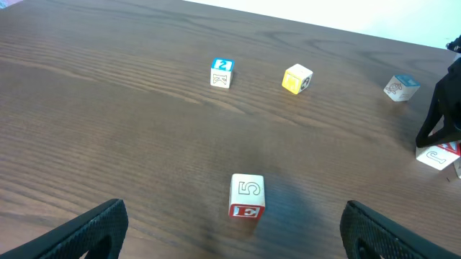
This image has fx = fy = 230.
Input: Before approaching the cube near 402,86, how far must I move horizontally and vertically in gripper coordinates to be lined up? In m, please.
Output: right: 0.260 m / down: 0.024 m
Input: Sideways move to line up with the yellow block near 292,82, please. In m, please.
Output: right: 0.090 m
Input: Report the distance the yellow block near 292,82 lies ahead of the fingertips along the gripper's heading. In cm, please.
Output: 27.5 cm
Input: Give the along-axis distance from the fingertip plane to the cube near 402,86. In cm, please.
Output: 27.6 cm
